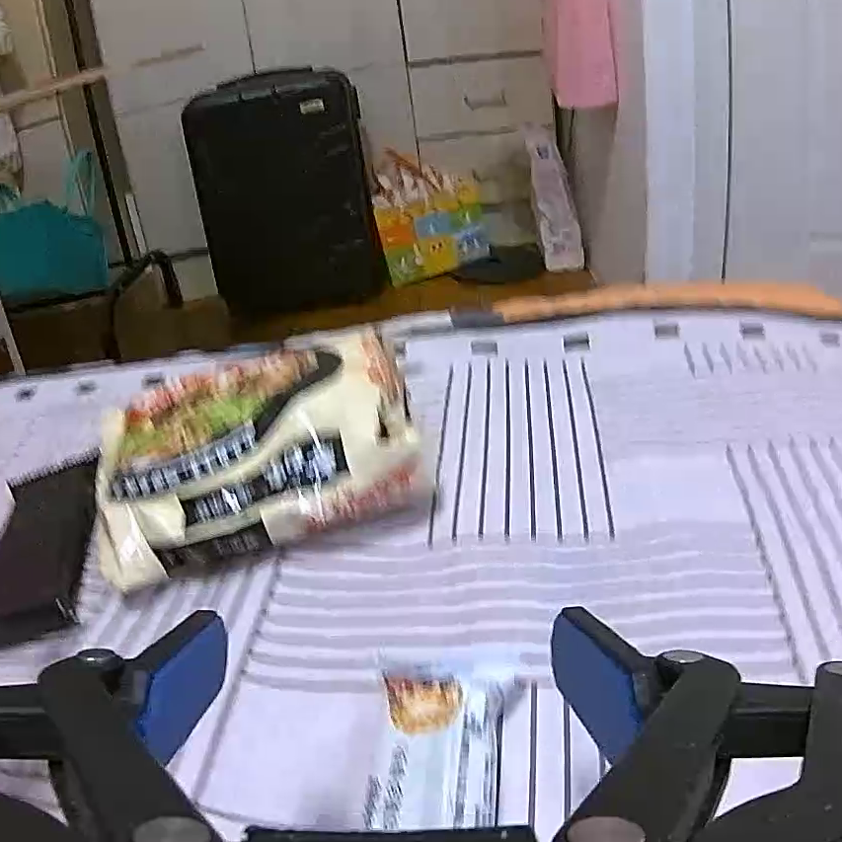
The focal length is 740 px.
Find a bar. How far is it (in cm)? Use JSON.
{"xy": [38, 554], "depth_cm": 29.7}
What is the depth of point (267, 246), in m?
1.512
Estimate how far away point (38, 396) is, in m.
0.482
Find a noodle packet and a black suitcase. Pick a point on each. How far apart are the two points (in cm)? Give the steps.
Noodle packet: pixel (266, 455), depth ≈ 29.5 cm
Black suitcase: pixel (285, 189), depth ≈ 144.1 cm
Offset in the image plane ≈ 57.7 cm
Depth offset = 144.1 − 29.5 = 114.6 cm
Straight-line distance = √(offset in the image plane² + depth offset²) = √(57.7² + 114.6²) = 128.3 cm
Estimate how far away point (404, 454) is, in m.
0.284
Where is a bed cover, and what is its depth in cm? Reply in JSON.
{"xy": [794, 524], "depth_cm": 26.2}
